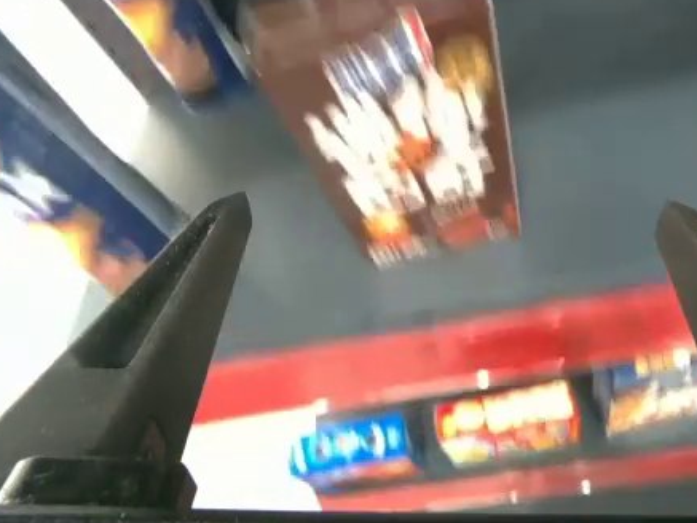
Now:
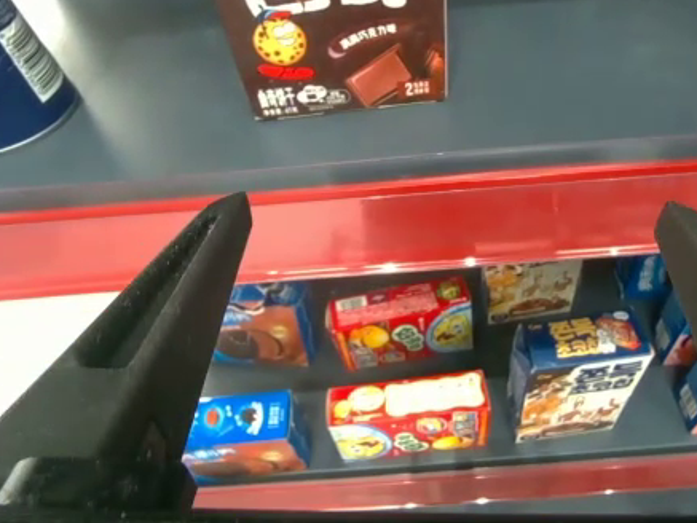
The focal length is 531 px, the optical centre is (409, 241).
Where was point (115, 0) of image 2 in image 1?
[222, 142]
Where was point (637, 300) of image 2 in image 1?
out of view
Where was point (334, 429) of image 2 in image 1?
[445, 445]
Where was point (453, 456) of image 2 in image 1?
[553, 456]
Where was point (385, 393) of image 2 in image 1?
[485, 409]
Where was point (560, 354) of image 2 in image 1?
[641, 370]
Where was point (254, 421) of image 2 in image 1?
[377, 445]
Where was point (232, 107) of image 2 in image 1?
[340, 250]
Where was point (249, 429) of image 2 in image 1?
[375, 452]
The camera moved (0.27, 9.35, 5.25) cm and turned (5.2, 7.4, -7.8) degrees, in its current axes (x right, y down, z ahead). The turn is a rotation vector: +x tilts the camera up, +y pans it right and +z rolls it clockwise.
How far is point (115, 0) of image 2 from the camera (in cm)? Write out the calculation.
In image 1: (222, 142)
Lens distortion: small
Corrected for the turn = (222, 142) rotated by (-5.2, -7.4, 7.8) degrees = (157, 157)
Disparity in y = 157 - 0 = 157 px
Pixels from centre = 157 - 241 = -84 px
Depth = (focal length * move down - pixels from centre * move ahead) / disparity = (531 * 9.35 - (-84) * 5.25) / 157 = (4964.85 - (-441)) / 157 = 5405.85 / 157 = 34.4 cm
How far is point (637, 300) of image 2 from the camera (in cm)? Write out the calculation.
In image 1: out of view, so can't triangulate
Estimated depth ~ 62.8 cm
